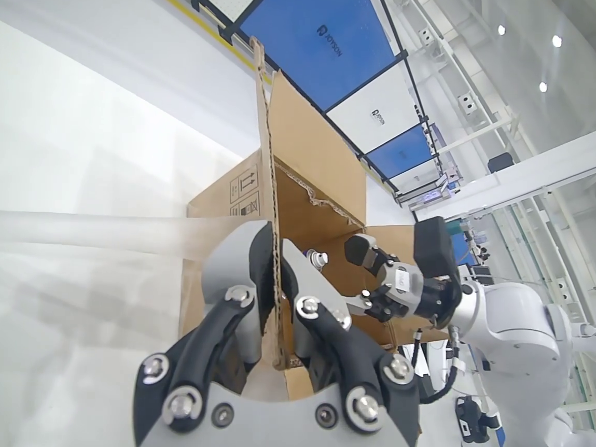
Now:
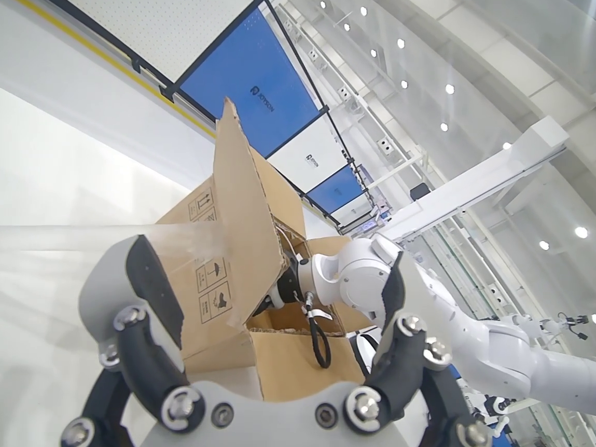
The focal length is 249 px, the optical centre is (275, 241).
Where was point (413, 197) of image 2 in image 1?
[491, 169]
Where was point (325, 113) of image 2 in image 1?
[402, 60]
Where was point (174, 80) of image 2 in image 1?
[233, 19]
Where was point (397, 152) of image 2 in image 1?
[481, 112]
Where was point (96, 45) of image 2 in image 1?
out of view
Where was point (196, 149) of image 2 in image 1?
[252, 99]
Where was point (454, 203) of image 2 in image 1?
[538, 182]
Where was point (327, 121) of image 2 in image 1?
[403, 69]
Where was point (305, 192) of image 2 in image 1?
[365, 153]
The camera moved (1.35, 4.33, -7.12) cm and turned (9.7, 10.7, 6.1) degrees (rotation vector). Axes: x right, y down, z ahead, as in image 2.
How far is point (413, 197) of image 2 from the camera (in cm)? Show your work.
In image 1: (491, 169)
Lens distortion: too large to triangulate
Estimated depth ~ 655.6 cm
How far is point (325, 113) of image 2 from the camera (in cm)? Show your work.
In image 1: (402, 60)
Lens distortion: too large to triangulate
Estimated depth ~ 298.3 cm
